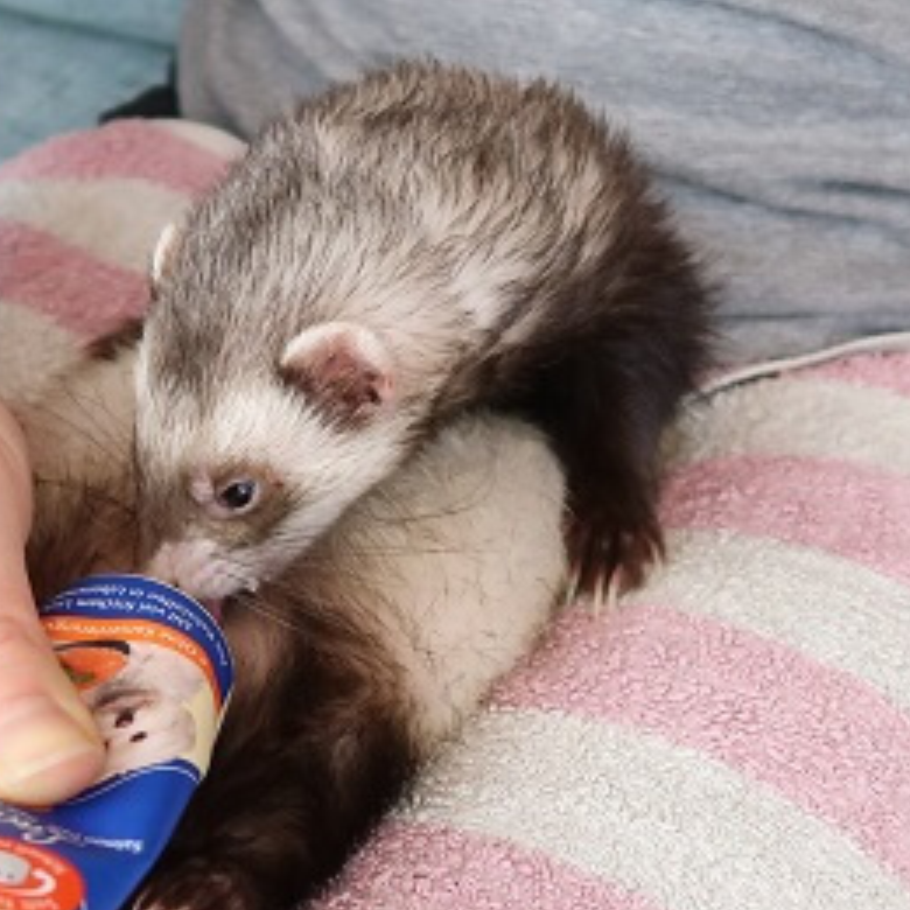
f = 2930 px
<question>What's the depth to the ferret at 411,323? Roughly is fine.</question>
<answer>About 715 mm.</answer>
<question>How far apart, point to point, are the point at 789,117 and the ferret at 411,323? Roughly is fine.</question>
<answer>About 102 mm.</answer>
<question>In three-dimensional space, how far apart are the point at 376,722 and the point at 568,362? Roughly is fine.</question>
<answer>About 155 mm.</answer>
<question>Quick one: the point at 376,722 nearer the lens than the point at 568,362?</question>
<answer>Yep.</answer>
